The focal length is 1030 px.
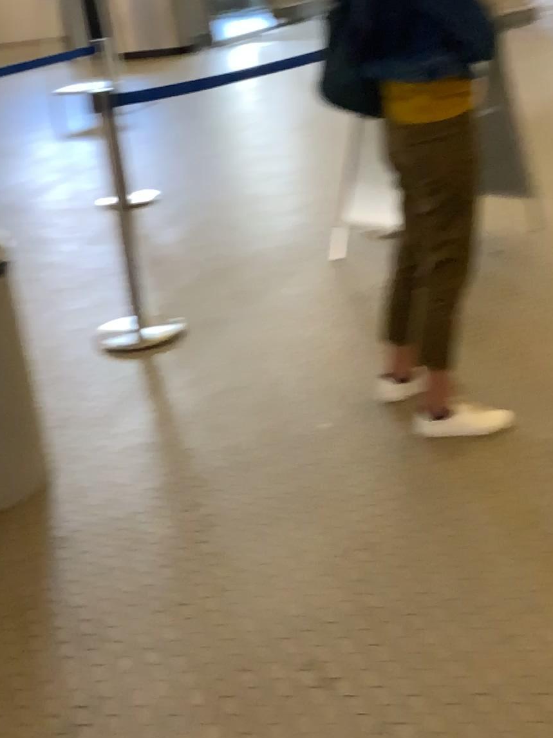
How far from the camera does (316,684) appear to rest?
2.14 meters

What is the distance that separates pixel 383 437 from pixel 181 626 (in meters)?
0.95

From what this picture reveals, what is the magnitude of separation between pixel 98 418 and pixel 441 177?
139cm

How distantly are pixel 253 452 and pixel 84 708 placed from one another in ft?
3.51

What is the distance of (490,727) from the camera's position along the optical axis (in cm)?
198

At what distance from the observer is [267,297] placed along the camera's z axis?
430 cm

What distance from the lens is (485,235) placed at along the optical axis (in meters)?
4.71

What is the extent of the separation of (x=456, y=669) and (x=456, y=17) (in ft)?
5.27

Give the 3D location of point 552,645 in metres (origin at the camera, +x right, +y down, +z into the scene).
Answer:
(0.57, 0.56, 2.17)

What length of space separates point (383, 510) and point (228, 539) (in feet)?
1.33

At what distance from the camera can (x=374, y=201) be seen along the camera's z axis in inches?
193

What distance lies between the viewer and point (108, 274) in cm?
472

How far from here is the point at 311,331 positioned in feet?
12.8

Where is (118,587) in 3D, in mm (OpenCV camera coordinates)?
(-379, 521, 2523)

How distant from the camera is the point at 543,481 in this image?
275 cm

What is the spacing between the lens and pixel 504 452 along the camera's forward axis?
2.90 metres

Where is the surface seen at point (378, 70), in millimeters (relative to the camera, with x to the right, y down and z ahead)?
(278, -806, 2743)
